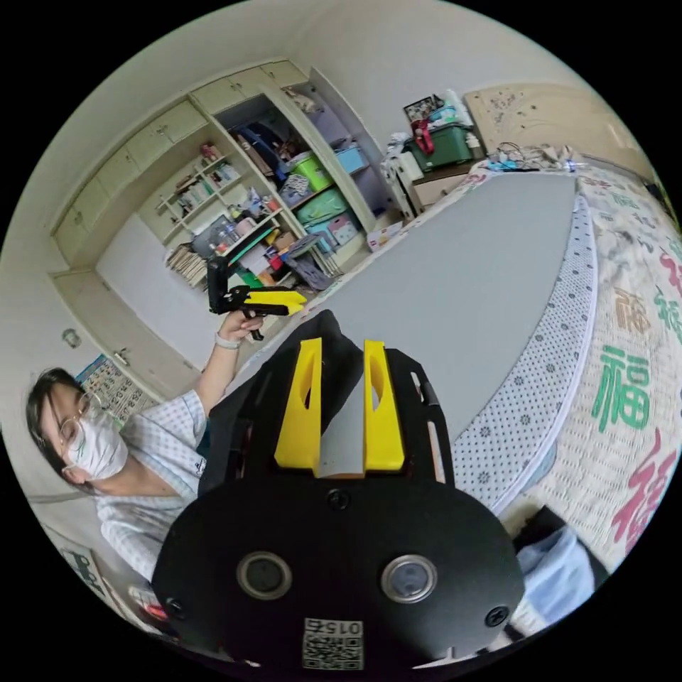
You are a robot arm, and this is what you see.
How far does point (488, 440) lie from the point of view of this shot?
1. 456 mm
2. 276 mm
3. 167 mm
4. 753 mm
3
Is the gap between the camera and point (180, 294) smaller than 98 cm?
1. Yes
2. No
2
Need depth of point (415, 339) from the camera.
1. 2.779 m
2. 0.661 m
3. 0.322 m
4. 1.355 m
3
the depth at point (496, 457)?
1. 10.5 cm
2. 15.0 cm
2
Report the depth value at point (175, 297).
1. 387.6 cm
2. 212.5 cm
2
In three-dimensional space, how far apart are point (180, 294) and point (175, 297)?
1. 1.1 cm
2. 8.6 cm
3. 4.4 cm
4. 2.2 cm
2
